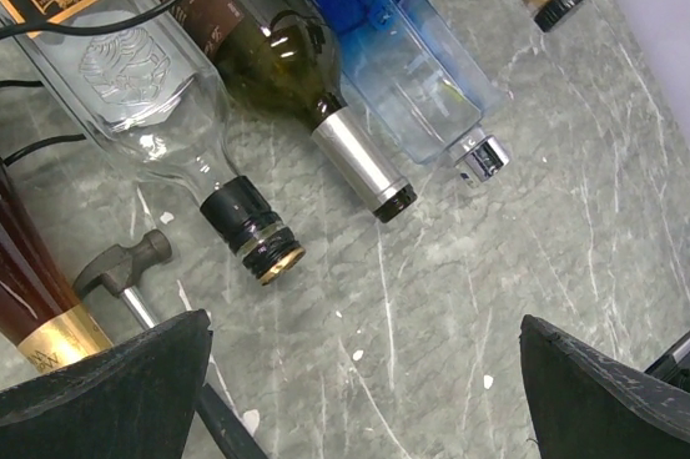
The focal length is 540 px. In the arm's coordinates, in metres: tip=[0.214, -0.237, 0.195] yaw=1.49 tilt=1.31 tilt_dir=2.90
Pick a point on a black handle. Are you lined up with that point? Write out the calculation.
Black handle: pixel (245, 455)
Where the gripper would land if lowered vertically: (206, 397)
Error right in the image ≈ 0.023 m
Error up in the image ≈ -0.030 m
Image right, in the arm's axes = (cos(yaw), sin(yaw)) = (cos(1.49), sin(1.49)) = (0.081, 0.997)
Image up, in the arm's axes = (-sin(yaw), cos(yaw)) = (-0.997, 0.081)
Move = error right × image right + error up × image up = 0.023 × (0.081, 0.997) + (-0.030) × (-0.997, 0.081) = (0.032, 0.021) m
Goal = tip + move = (0.214, -0.237) + (0.032, 0.021) = (0.246, -0.216) m
Distance to move = √(0.032² + 0.021²) = 0.038 m
Lined up (within 0.02 m)? 0.038 ≥ 0.02, so no
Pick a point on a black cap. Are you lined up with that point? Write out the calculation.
Black cap: pixel (399, 202)
Where the gripper would land if lowered vertically: (206, 397)
Error right in the image ≈ 0.080 m
Error up in the image ≈ 0.110 m
Image right, in the arm's axes = (cos(yaw), sin(yaw)) = (cos(1.49), sin(1.49)) = (0.081, 0.997)
Image up, in the arm's axes = (-sin(yaw), cos(yaw)) = (-0.997, 0.081)
Move = error right × image right + error up × image up = 0.080 × (0.081, 0.997) + 0.110 × (-0.997, 0.081) = (-0.103, 0.089) m
Goal = tip + move = (0.214, -0.237) + (-0.103, 0.089) = (0.111, -0.148) m
Distance to move = √((-0.103)² + 0.089²) = 0.136 m
Lined up (within 0.02 m)? 0.136 ≥ 0.02, so no
